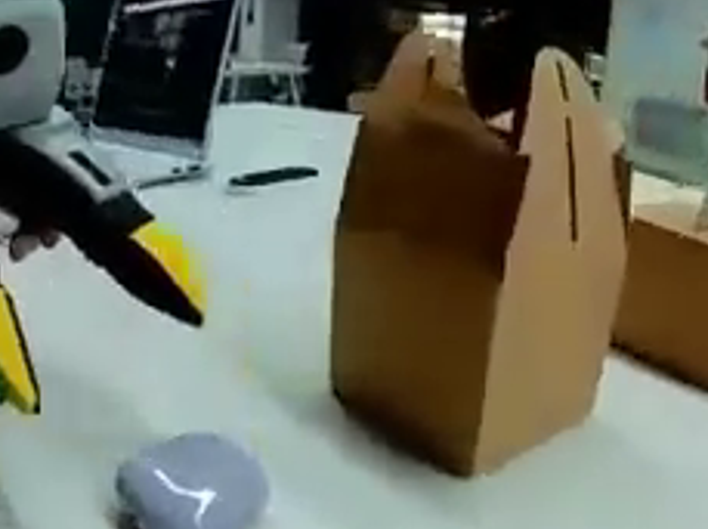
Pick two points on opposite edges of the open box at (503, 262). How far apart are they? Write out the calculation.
True size ≈ 13.3 cm
Edge pixels: (336, 239), (624, 280)
Size in the image = √((624 - 336)² + (280 - 239)²) = 291 px
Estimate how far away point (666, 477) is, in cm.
27.4
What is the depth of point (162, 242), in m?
0.25
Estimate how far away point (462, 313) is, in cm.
24.6
